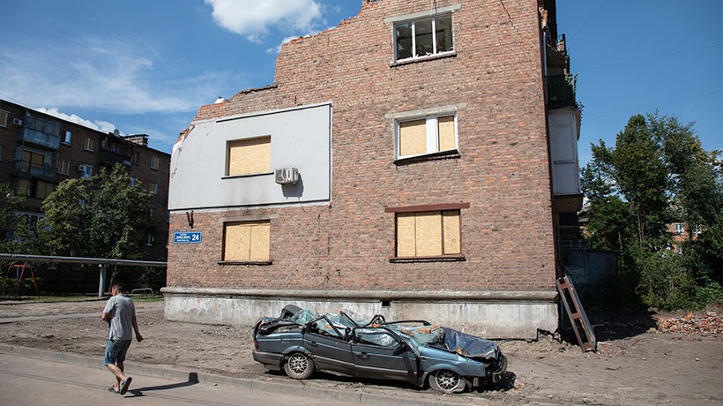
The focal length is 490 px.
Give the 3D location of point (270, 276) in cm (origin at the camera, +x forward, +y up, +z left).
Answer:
(1500, -225, 279)

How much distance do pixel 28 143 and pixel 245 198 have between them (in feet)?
105

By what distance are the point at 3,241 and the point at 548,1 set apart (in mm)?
35812

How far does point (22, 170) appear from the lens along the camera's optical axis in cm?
3816

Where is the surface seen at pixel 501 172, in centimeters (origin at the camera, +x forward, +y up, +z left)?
(1302, 81, -371)

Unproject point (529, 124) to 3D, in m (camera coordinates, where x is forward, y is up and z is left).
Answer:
(12.94, 2.06, -4.43)

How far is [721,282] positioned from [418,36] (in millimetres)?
21335

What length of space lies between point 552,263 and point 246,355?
770 centimetres

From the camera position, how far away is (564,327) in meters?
14.0

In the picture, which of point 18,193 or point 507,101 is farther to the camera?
point 18,193

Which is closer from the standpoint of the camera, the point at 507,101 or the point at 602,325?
the point at 507,101

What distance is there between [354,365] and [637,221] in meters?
32.0

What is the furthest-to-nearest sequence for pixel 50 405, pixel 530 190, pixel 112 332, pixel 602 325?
pixel 602 325, pixel 530 190, pixel 112 332, pixel 50 405

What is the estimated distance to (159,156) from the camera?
51.1 metres

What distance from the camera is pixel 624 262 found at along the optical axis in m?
27.8

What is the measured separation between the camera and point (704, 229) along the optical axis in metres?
28.0

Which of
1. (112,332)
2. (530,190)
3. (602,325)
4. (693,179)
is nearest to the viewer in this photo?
(112,332)

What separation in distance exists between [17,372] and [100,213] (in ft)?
107

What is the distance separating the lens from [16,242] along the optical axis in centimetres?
3291

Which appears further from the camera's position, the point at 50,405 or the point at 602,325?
the point at 602,325

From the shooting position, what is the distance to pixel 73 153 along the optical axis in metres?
42.5

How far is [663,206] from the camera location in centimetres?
3397

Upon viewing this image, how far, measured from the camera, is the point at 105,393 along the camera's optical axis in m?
7.44
